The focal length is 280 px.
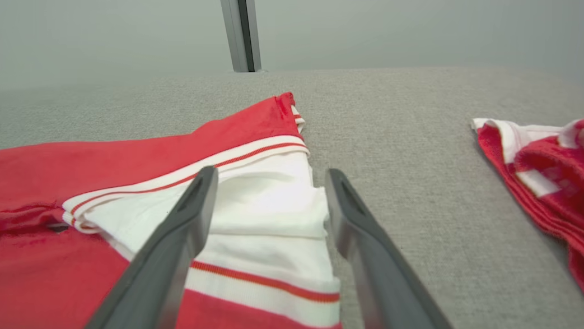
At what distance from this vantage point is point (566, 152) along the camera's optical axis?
18.0 cm

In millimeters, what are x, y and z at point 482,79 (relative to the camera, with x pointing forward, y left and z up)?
(321, -217, 97)

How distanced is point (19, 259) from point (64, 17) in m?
0.690

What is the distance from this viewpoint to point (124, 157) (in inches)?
8.13

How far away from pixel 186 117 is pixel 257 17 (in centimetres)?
42.9

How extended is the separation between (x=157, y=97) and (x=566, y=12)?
800 millimetres

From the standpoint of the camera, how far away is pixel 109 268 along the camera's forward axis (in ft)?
0.489

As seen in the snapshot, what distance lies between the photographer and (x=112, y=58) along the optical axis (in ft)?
2.119

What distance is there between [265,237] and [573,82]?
0.398 metres

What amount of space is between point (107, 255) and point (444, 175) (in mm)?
224

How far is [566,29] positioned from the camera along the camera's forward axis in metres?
0.582

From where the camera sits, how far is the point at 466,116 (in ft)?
0.831

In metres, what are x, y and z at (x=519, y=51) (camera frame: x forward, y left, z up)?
(0.614, -0.502, 0.249)

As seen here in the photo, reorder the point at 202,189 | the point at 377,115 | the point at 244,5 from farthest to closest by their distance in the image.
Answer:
the point at 244,5 > the point at 377,115 > the point at 202,189

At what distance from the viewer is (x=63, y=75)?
0.680 meters

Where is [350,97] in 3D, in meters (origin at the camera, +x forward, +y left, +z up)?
(0.289, -0.061, 0.070)

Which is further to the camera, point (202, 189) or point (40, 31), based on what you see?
point (40, 31)

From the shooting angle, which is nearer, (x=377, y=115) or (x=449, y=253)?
(x=449, y=253)

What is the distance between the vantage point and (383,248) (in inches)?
2.90

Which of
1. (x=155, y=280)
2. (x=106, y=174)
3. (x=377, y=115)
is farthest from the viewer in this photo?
(x=377, y=115)

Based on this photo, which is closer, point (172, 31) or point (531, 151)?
point (531, 151)

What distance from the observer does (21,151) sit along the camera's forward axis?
0.206 metres

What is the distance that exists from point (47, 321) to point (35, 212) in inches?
2.74
